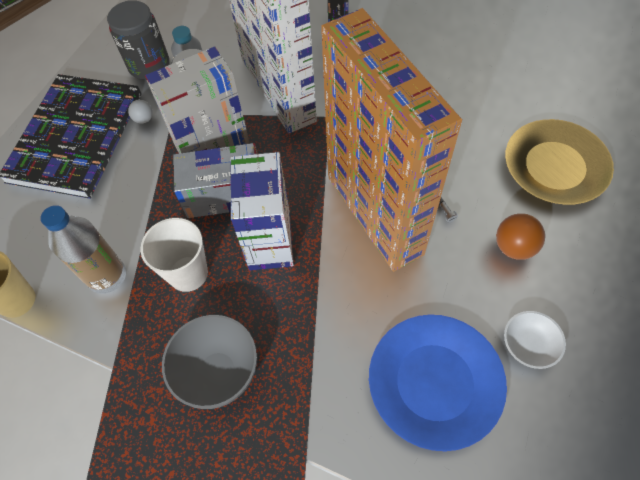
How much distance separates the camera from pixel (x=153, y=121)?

~0.977 m

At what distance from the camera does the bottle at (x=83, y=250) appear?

~0.721 m

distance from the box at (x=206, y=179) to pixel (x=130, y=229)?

~0.160 m

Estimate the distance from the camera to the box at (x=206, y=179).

~0.817 m

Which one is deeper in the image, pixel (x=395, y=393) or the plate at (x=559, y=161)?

the plate at (x=559, y=161)

